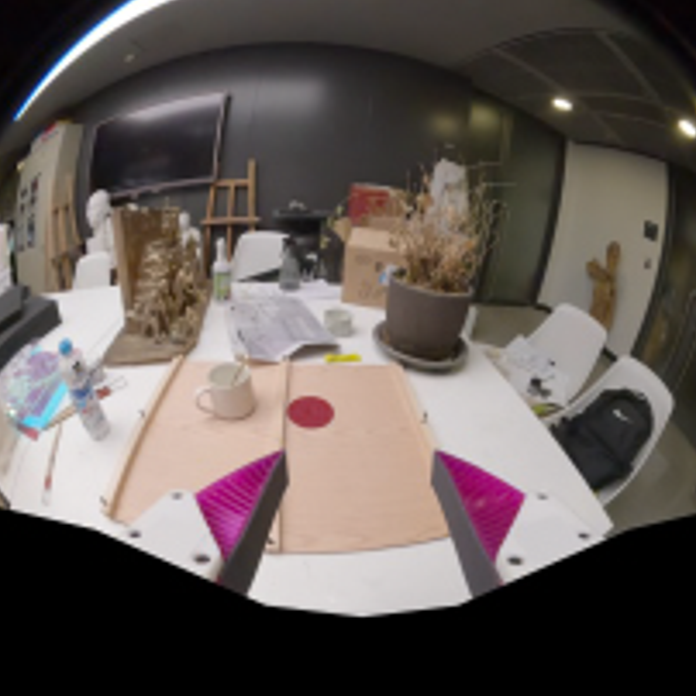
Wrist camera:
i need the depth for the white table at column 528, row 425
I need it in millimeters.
The white table at column 528, row 425 sits 582 millimeters from the camera.

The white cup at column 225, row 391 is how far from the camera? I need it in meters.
The white cup at column 225, row 391 lies at roughly 0.500 meters from the camera.

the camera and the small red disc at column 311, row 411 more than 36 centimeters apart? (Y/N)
Y.

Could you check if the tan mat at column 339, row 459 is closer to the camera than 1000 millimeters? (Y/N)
Y.

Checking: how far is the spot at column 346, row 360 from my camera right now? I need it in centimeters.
Measured from the camera, the spot at column 346, row 360 is 75.9 centimeters away.

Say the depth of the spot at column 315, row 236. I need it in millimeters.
The distance from the camera to the spot at column 315, row 236 is 2304 millimeters.

